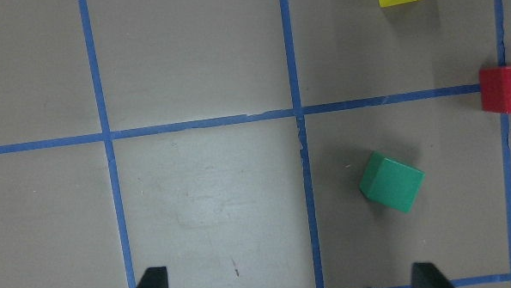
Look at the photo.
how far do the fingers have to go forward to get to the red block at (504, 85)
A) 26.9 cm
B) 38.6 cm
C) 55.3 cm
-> A
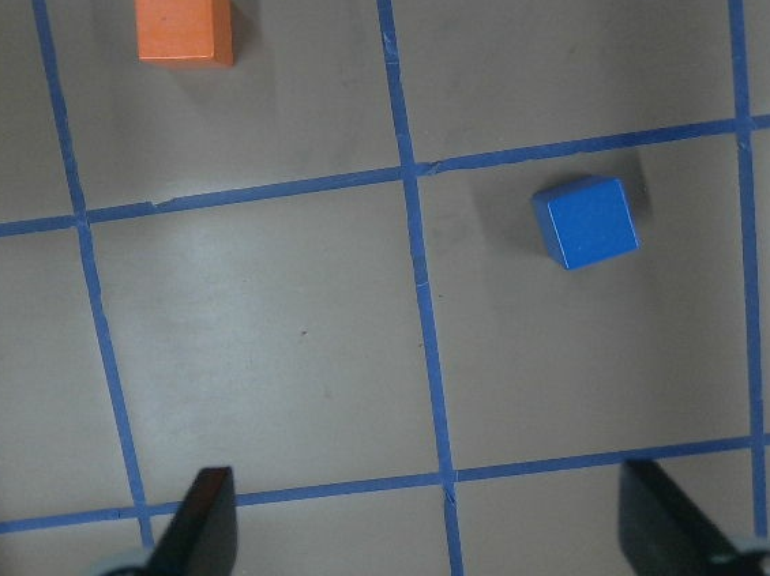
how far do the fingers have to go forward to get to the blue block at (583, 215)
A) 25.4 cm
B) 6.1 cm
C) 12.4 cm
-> A
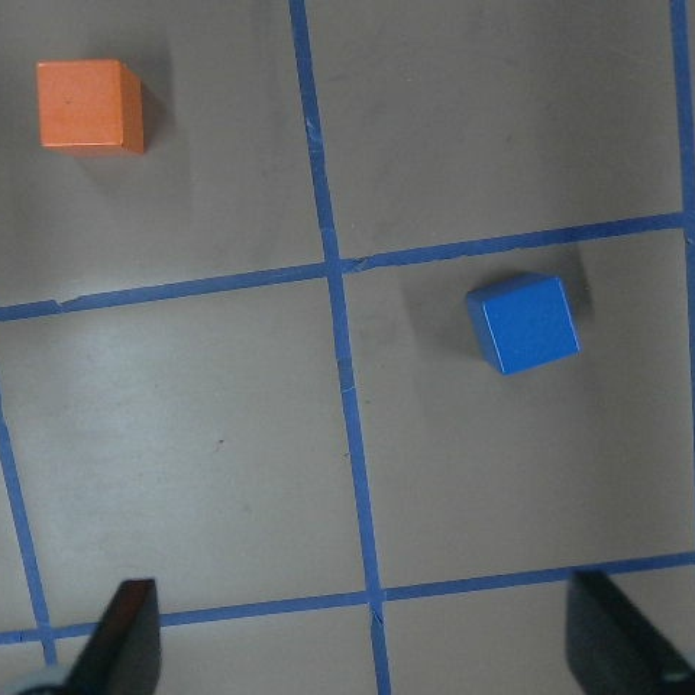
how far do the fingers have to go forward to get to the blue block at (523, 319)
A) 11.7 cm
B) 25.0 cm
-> B
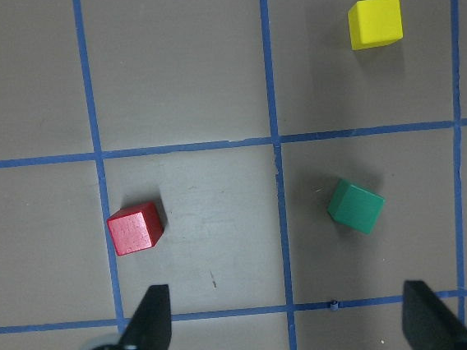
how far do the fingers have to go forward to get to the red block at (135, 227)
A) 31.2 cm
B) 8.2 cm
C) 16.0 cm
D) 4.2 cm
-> A
